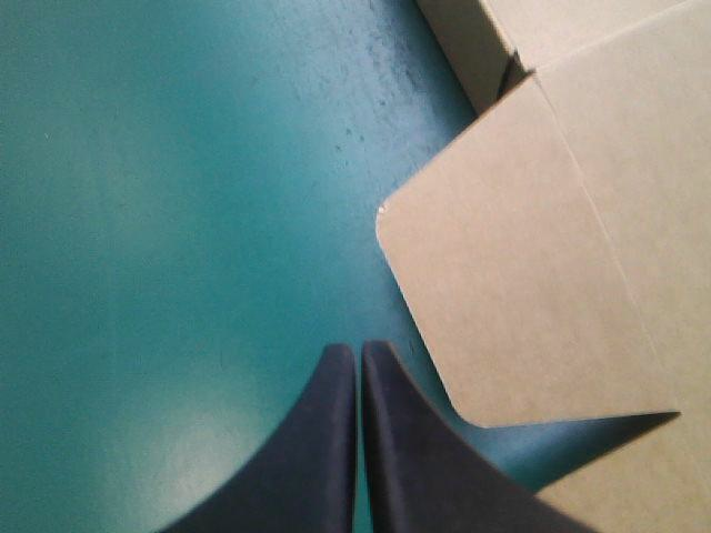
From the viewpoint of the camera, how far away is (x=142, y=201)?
0.367 m

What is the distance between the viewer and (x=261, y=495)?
0.065m

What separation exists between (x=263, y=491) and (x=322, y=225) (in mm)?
286

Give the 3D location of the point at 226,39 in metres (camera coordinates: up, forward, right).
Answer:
(0.141, 0.390, -0.088)

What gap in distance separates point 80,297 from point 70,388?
5.7cm

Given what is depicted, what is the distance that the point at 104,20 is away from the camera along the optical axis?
405mm

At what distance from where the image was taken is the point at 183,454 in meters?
0.326

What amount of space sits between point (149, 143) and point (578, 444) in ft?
1.066

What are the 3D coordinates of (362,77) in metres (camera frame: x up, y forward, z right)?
(0.110, 0.371, 0.008)

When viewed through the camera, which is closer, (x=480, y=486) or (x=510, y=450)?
(x=480, y=486)

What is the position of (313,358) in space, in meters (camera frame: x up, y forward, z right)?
(-0.072, 0.331, -0.022)

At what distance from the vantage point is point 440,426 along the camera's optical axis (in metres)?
0.082

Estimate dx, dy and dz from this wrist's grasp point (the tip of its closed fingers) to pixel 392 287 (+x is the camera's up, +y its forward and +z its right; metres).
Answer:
(0.002, 0.218, 0.024)

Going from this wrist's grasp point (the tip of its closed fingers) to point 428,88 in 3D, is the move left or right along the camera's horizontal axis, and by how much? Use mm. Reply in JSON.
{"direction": "right", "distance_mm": 50}

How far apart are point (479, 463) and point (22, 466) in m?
0.356

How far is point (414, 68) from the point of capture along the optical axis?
1.211ft

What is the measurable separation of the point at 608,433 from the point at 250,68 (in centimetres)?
31.7

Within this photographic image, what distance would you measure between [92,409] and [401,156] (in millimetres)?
247

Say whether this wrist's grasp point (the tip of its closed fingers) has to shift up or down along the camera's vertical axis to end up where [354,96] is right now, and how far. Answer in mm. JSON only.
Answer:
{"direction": "up", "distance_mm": 128}

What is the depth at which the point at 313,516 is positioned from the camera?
60 mm

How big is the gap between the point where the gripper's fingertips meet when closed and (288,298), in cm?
22.5

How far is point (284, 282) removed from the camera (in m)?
0.344

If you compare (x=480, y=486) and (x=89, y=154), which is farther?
(x=89, y=154)

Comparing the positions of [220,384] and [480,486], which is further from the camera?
[220,384]

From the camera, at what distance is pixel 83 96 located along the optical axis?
0.392 meters
